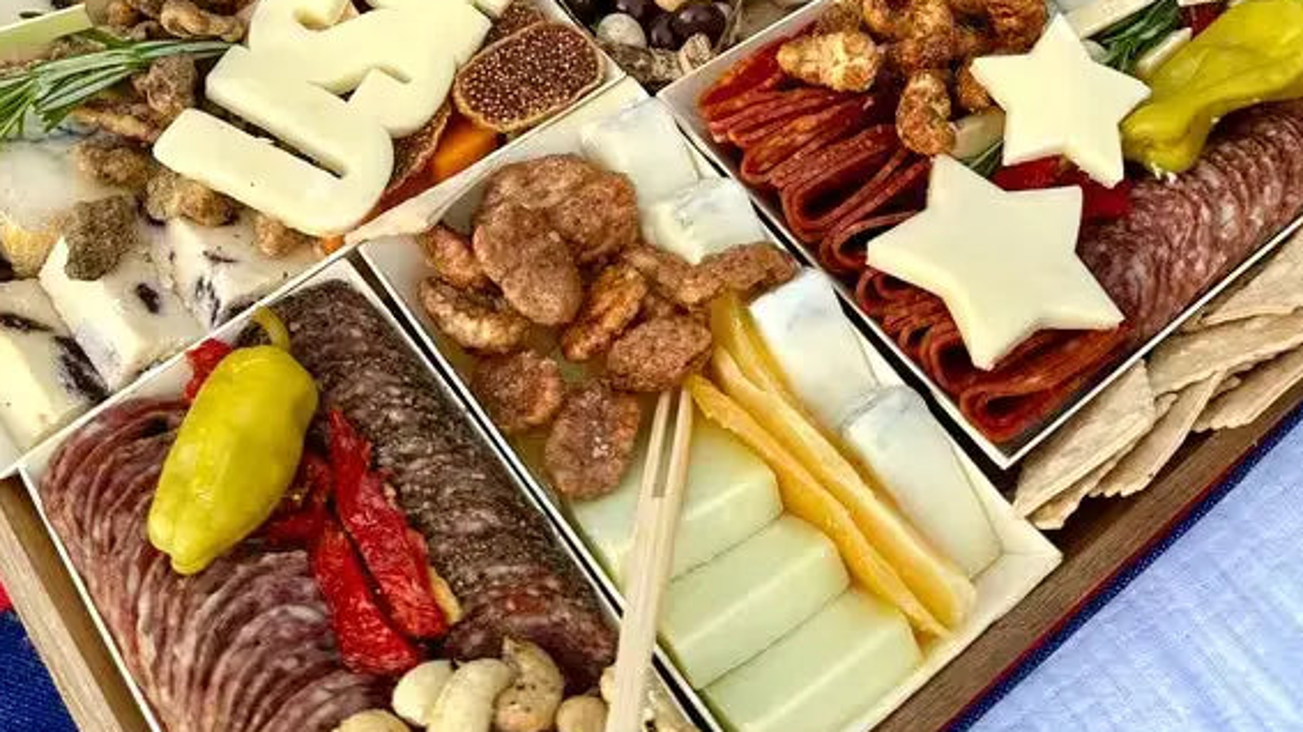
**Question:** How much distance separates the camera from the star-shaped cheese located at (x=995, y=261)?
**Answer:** roughly 45.7 centimetres

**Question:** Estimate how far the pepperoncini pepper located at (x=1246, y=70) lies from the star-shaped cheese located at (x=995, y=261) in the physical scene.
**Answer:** roughly 7.9 centimetres

